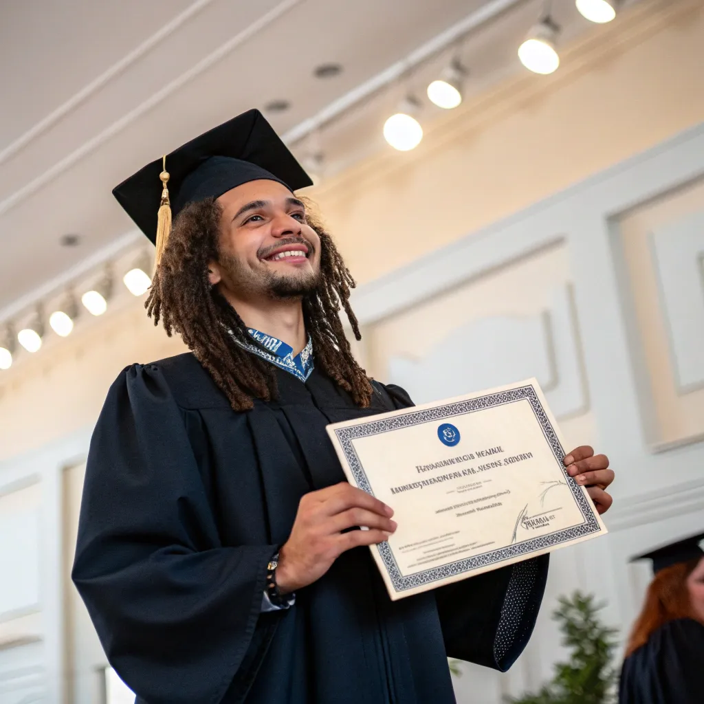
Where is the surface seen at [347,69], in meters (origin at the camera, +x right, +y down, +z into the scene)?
(-0.02, -1.14, 3.96)

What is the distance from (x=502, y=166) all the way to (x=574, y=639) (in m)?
1.87

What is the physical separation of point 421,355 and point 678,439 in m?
1.22

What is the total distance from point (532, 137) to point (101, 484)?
2700 millimetres

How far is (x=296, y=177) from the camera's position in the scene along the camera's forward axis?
236 centimetres

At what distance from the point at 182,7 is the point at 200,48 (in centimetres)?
24

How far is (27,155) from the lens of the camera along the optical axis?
433 cm

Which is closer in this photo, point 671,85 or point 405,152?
point 671,85

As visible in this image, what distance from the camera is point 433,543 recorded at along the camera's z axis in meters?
1.49

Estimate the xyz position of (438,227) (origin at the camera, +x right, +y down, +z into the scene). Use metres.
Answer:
(0.36, -0.51, 4.05)

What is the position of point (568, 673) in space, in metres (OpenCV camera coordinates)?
(0.60, 0.89, 2.73)

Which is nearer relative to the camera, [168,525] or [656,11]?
[168,525]

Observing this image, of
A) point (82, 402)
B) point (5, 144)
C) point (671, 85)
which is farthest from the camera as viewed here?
point (82, 402)

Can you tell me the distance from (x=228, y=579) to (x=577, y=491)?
59cm

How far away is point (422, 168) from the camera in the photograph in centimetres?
420

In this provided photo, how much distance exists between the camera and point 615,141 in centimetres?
354

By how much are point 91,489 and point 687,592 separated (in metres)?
1.51

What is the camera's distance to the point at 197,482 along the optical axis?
1580mm

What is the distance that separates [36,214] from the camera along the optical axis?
4781mm

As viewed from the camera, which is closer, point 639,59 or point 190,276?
point 190,276

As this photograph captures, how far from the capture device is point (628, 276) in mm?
3414

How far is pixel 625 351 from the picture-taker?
3287 mm

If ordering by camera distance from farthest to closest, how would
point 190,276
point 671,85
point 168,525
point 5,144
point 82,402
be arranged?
point 82,402, point 5,144, point 671,85, point 190,276, point 168,525
